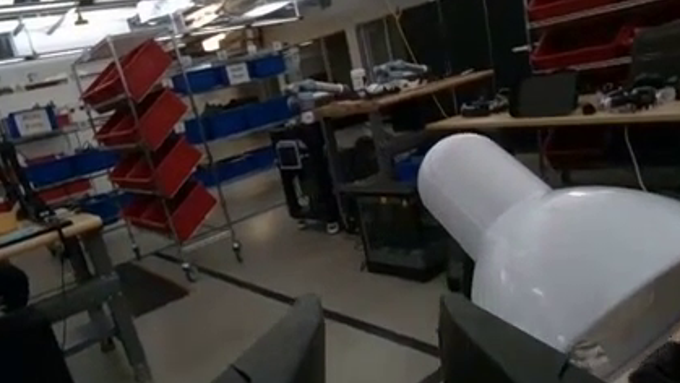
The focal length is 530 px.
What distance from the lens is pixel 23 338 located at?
6.624 feet

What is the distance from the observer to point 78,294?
2262 mm

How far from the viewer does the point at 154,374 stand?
2.553 metres

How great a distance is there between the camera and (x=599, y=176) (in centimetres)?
335.0

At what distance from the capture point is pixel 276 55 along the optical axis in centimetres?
500.6

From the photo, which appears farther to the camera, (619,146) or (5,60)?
(5,60)

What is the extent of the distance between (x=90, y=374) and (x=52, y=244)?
872 mm

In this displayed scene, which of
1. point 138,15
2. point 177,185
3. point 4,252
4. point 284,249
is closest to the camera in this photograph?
point 4,252

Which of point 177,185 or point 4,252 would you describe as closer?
point 4,252

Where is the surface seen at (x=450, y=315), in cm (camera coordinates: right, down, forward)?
(2.0, 2.3, 9.4)

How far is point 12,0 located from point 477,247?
19.727 ft

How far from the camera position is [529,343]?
80 millimetres

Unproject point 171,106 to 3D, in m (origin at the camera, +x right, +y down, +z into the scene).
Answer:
(-1.162, -0.581, 3.628)

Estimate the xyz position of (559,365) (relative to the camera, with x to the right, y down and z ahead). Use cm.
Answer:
(3.1, 2.4, 7.2)

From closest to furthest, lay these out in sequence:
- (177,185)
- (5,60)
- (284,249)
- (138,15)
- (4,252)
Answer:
1. (4,252)
2. (177,185)
3. (284,249)
4. (5,60)
5. (138,15)

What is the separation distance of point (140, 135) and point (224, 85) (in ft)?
4.496

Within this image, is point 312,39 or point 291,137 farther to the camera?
point 312,39

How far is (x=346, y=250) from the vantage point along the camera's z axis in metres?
3.700

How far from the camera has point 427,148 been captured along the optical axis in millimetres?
3662

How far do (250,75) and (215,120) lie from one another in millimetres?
545

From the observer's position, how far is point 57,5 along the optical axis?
488.4 cm

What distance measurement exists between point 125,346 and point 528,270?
264.1 cm

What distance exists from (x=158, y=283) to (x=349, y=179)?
1651 millimetres
